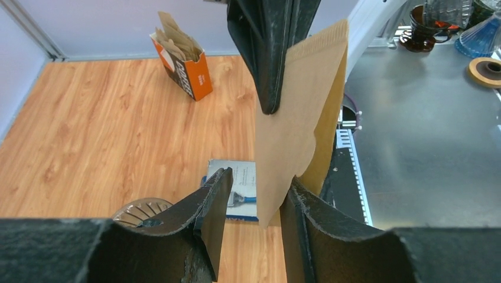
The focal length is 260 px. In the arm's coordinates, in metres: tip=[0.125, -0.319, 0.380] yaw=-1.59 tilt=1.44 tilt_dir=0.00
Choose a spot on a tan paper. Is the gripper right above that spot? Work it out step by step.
Tan paper: at (296, 131)
Going straight down, the gripper lands at: (255, 190)
Error right in the picture ≈ 0.024 m
Error up in the picture ≈ 0.008 m
Picture right, in the arm's axes = (cos(yaw), sin(yaw)) = (cos(-1.59), sin(-1.59)) = (-0.019, -1.000)
Picture up, in the arm's axes = (-sin(yaw), cos(yaw)) = (1.000, -0.019)
Move = error right × picture right + error up × picture up = 0.024 × (-0.019, -1.000) + 0.008 × (1.000, -0.019) = (0.008, -0.024) m
Goal = tip + move = (0.125, -0.319) + (0.008, -0.024) = (0.133, -0.343) m
Length of the move = √(0.008² + (-0.024)²) = 0.025 m
Lined up (within 0.02 m)? 0.025 ≥ 0.02, so no
